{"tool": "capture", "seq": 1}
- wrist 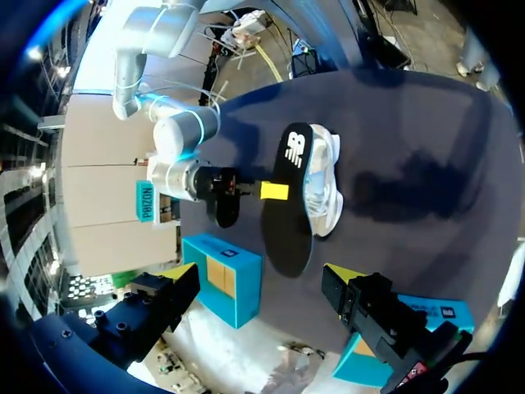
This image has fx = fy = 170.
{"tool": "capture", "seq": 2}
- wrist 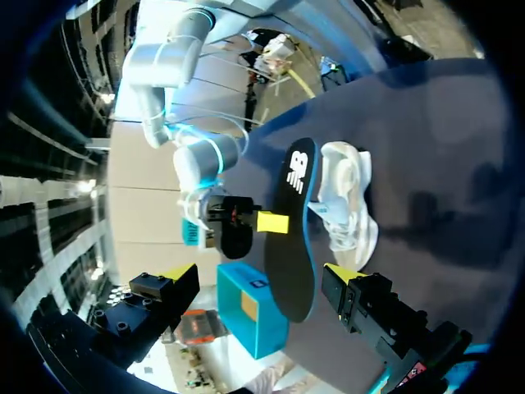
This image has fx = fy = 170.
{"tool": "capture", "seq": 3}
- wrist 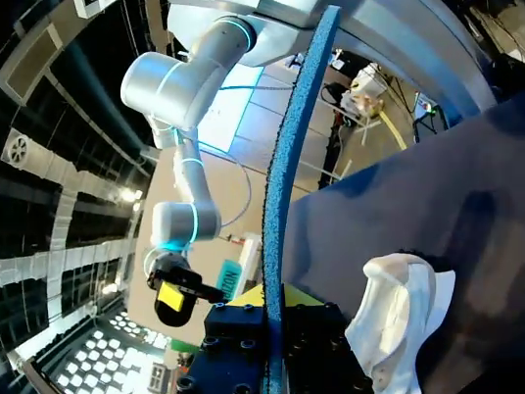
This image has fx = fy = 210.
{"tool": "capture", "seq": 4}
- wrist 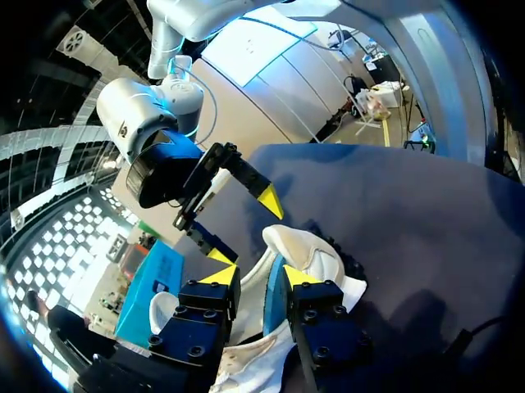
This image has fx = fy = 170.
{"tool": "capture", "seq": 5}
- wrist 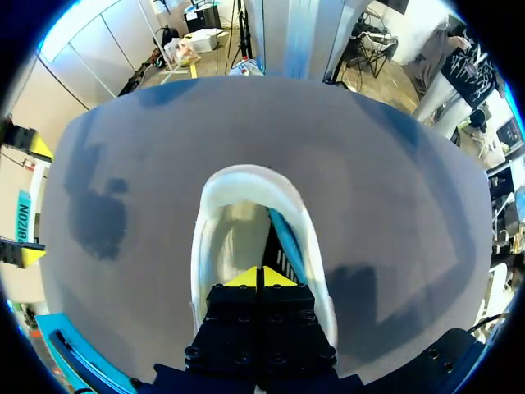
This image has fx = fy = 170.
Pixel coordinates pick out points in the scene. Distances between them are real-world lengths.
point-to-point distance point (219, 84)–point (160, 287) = 32.6 cm.
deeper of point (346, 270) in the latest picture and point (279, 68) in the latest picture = Point (279, 68) in the latest picture.
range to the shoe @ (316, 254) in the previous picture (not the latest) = 12.7 cm.
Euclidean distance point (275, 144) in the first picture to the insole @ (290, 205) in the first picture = 35.6 cm.
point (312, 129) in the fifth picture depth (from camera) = 21.4 cm.
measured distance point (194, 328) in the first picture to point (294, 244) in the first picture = 434.5 cm.
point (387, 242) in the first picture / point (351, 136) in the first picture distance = 30.2 cm.
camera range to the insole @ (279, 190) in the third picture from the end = 6.2 cm.
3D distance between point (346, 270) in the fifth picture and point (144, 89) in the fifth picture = 49.7 cm.
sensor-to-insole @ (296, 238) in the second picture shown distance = 19.9 cm.
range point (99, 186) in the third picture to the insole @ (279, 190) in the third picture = 610.3 cm.
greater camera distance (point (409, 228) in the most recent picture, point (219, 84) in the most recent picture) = Point (219, 84) in the most recent picture.
